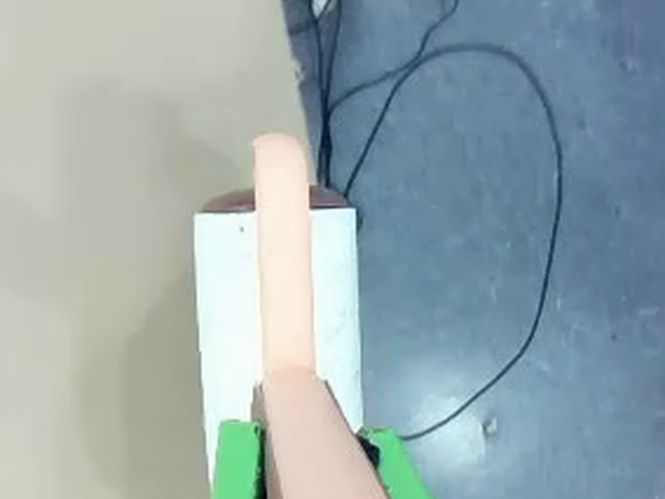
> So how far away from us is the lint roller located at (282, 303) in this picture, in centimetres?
18.1 cm
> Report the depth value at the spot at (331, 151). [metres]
1.242 m
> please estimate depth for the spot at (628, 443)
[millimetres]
1335 mm
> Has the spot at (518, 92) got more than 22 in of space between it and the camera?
yes
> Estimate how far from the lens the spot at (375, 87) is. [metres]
1.259 m
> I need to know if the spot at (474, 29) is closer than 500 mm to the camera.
no
